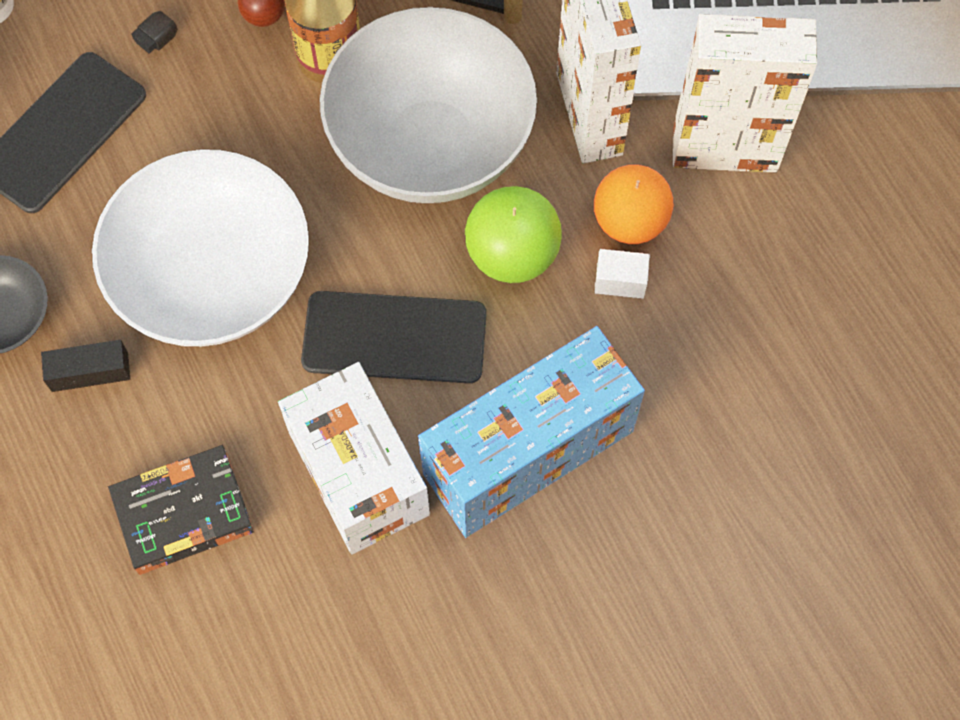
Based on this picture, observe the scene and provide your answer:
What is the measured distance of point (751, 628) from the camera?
4.024ft

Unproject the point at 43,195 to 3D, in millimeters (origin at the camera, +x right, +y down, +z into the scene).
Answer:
(-379, -143, 1357)

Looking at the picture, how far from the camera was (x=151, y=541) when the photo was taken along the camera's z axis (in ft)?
4.022

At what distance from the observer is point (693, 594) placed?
1236mm

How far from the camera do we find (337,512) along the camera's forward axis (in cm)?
118.1

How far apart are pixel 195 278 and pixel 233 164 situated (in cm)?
10.3

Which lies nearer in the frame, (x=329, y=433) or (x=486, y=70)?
(x=329, y=433)

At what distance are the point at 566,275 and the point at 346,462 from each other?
27.2cm

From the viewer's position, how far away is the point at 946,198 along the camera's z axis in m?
1.364

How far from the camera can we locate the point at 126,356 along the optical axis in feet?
4.267

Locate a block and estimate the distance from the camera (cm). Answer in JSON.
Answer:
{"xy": [85, 365], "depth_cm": 127.8}

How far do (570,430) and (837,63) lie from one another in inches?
18.19

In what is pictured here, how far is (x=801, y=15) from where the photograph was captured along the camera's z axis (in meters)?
1.419

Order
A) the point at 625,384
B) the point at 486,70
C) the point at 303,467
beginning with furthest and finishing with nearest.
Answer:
the point at 486,70, the point at 303,467, the point at 625,384

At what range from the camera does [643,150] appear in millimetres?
1382

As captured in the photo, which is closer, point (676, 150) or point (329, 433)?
point (329, 433)

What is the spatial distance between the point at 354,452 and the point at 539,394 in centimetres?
14.9

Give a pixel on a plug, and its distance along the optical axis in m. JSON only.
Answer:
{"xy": [155, 32], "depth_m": 1.404}

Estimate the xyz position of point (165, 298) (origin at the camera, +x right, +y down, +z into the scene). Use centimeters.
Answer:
(-26.7, -5.2, 132.5)
